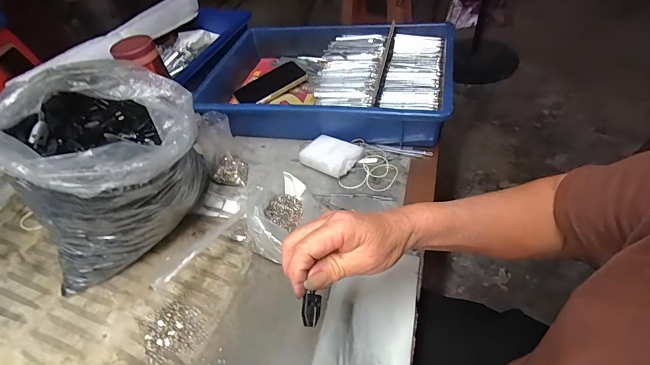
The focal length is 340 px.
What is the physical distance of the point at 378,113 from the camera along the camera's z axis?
0.486 m

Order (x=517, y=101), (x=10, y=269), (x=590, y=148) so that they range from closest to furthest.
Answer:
(x=10, y=269), (x=590, y=148), (x=517, y=101)

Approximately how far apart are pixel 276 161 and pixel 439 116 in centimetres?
26.1

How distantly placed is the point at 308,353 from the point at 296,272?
0.492 feet

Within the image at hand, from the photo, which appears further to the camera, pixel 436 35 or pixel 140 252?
pixel 436 35

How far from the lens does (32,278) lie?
456mm

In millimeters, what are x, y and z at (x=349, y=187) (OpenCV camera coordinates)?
(37, 7, 496)

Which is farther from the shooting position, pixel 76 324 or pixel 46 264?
pixel 46 264

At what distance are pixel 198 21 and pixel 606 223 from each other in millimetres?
887

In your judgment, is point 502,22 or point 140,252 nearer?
point 140,252

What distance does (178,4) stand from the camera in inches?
30.64

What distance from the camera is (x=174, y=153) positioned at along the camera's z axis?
1.141 ft

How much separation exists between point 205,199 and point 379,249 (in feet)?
1.105

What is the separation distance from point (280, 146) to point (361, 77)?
0.189 metres

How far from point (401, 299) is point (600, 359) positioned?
7.17 inches

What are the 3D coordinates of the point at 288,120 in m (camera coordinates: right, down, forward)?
(-0.059, -0.100, 0.548)

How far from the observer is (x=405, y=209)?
12.19 inches

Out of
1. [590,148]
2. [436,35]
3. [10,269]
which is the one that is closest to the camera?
[10,269]

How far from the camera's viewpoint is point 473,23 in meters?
1.905

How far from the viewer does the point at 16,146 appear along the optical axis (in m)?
0.296

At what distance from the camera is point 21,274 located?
18.14 inches

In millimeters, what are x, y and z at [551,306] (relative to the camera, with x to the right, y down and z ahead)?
(326, 180, 486)

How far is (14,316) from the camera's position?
0.420 m
